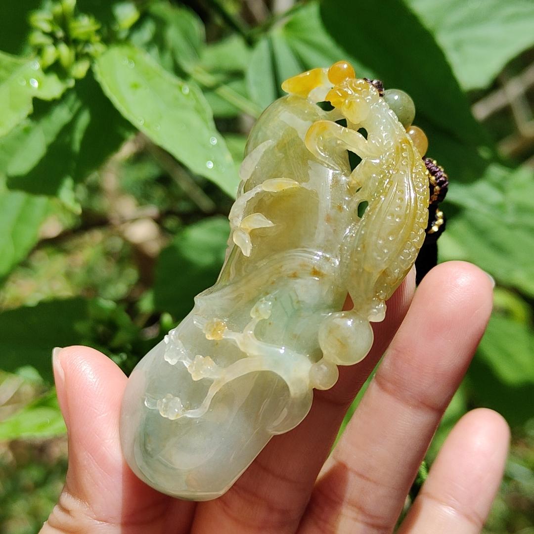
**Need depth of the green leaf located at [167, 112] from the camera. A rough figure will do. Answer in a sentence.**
The green leaf located at [167, 112] sits 24 centimeters from the camera.

